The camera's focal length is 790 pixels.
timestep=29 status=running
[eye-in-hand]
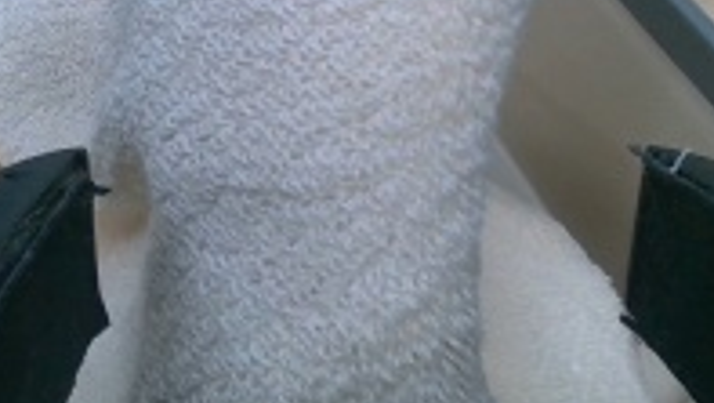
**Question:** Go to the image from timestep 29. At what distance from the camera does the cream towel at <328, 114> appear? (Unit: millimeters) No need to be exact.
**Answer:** about 93 millimeters

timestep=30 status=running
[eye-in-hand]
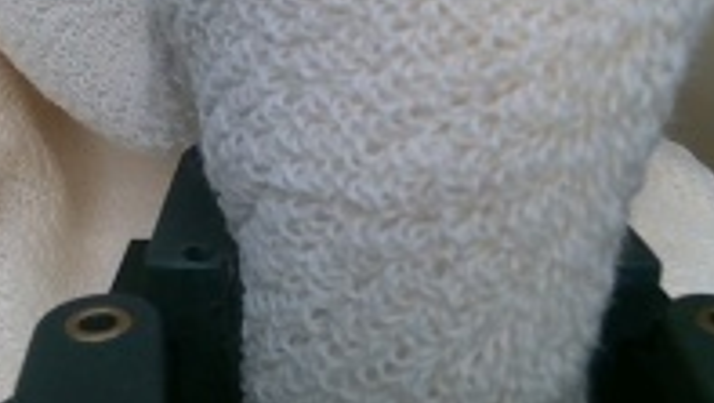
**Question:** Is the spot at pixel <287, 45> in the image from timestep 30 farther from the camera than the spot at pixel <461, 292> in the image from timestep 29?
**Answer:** no

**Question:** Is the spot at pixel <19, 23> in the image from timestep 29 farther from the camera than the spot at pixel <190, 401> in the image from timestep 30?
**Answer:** yes

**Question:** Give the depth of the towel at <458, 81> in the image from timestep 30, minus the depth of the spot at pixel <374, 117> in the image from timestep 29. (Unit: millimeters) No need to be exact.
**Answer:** -22 millimeters

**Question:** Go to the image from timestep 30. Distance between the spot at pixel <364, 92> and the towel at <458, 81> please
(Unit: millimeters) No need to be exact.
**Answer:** about 9 millimeters

